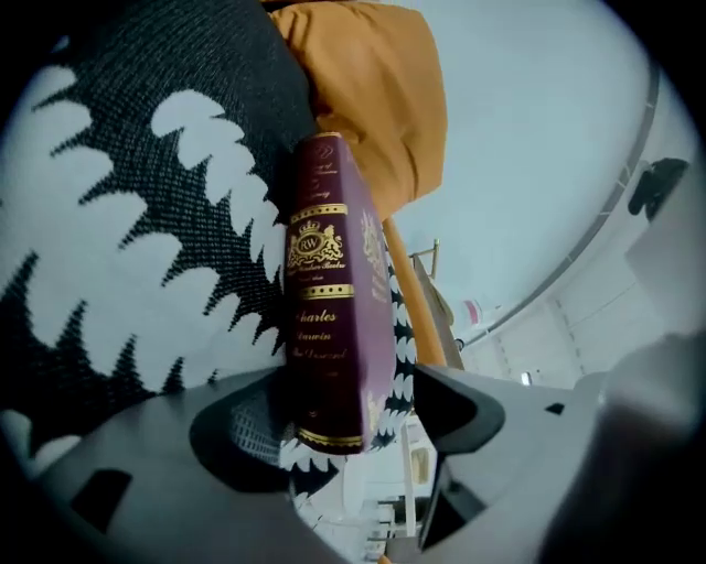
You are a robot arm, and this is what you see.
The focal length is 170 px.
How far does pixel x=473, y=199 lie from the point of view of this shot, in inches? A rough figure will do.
26 in from the camera.
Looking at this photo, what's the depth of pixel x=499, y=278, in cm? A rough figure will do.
131 cm or so.
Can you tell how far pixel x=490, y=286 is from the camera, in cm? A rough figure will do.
Depth: 143 cm.
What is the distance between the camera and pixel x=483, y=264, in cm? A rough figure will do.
Approximately 110 cm.
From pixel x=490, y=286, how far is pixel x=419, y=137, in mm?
Estimated: 1744 mm.
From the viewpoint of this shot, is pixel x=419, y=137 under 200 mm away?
No
